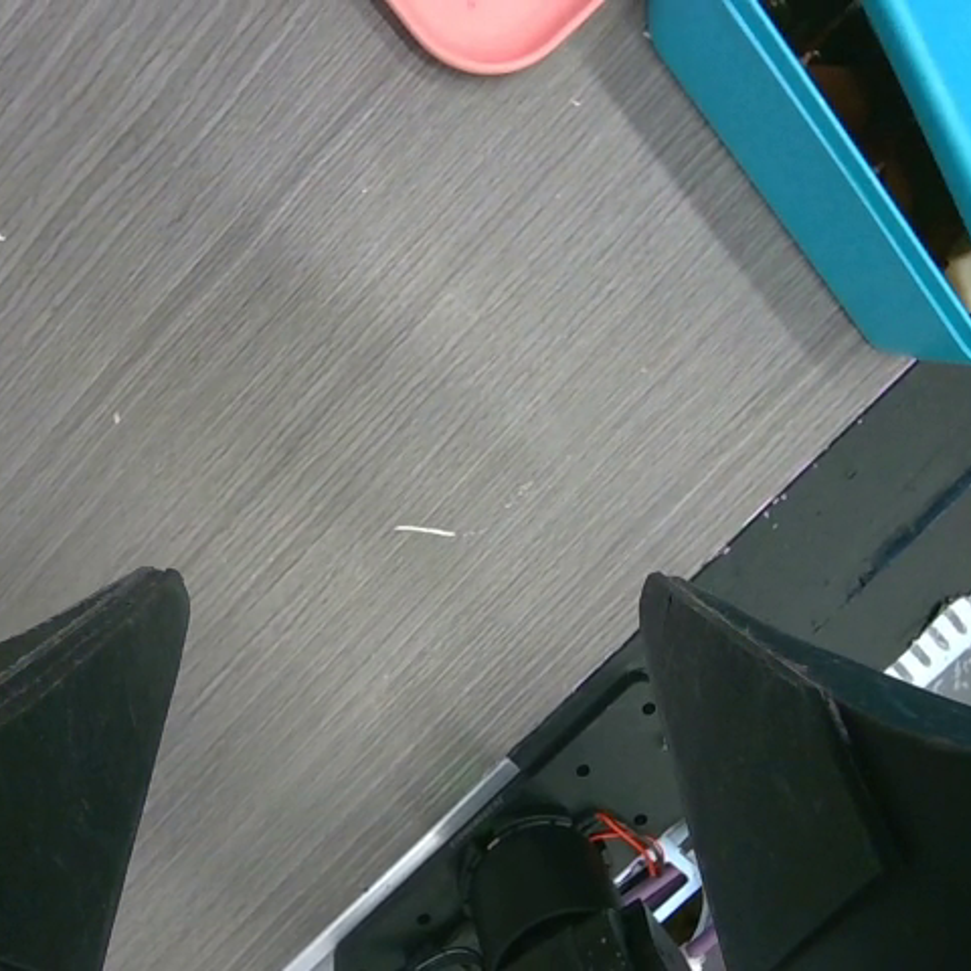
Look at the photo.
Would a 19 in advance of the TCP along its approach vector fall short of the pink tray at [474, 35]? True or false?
false
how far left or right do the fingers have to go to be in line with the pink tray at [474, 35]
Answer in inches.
0.8 in right or so.
